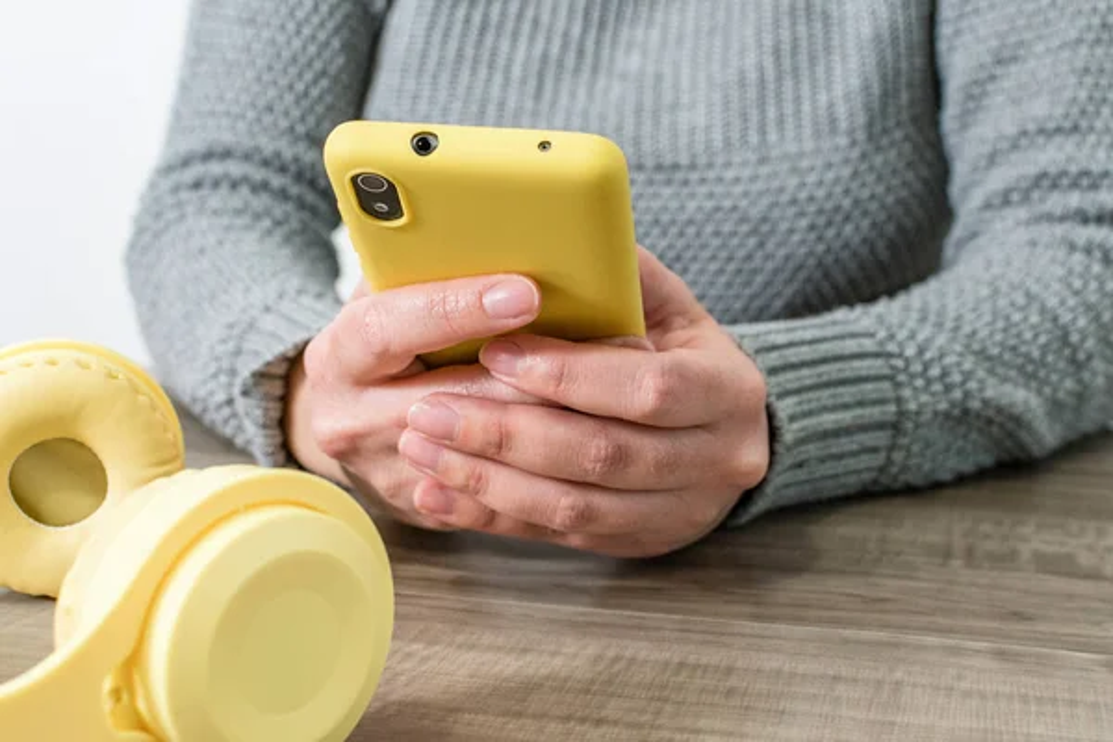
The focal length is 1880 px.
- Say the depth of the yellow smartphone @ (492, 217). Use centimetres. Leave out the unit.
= 45.2
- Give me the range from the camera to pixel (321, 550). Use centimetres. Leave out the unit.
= 40.8
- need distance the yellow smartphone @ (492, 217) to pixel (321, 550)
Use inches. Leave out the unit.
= 3.7
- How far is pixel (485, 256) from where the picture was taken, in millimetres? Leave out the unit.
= 469
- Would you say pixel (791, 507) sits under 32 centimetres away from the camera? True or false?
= false
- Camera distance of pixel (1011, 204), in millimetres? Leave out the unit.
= 673
